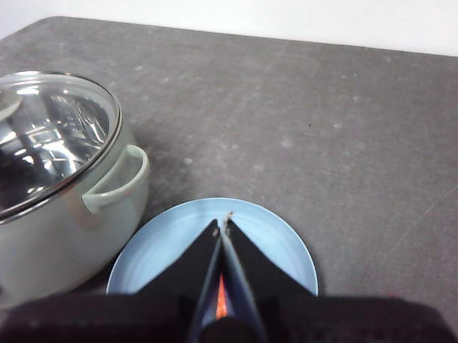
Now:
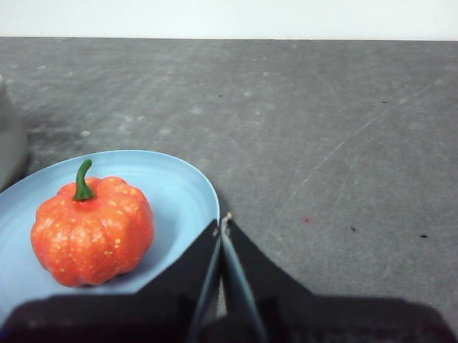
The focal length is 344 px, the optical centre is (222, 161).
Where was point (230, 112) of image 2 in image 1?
[320, 150]
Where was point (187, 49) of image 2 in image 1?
[274, 54]
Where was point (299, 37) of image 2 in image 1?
[393, 46]
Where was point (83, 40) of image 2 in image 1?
[172, 33]
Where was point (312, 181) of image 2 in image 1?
[399, 251]
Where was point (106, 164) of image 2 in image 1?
[215, 208]
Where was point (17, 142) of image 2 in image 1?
[145, 188]
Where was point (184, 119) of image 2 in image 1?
[276, 153]
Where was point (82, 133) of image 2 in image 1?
[185, 160]
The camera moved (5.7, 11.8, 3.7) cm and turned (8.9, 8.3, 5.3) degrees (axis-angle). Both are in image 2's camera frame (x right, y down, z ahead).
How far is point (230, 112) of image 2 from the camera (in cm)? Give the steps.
Same point in image 1: (320, 150)
Lens distortion: small
With the camera's turn undone = (320, 150) rotated by (-8.9, -8.3, -5.3) degrees = (269, 197)
Disparity in y = 197 - 112 = 85 px
Pixels from centre = 197 - 161 = 36 px
Depth = (focal length * move down - pixels from centre * move ahead) / disparity = (344 * 11.8 - 36 * 3.7) / 85 = (4059.2 - 133.2) / 85 = 3926 / 85 = 46.2 cm
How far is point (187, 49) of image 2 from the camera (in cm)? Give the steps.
Same point in image 1: (274, 54)
Lens distortion: small
With the camera's turn undone = (274, 54) rotated by (-8.9, -8.3, -5.3) degrees = (216, 109)
Disparity in y = 109 - 49 = 60 px
Pixels from centre = 109 - 161 = -52 px
Depth = (focal length * move down - pixels from centre * move ahead) / disparity = (344 * 11.8 - (-52) * 3.7) / 60 = (4059.2 - (-192.4)) / 60 = 4251.6 / 60 = 70.9 cm
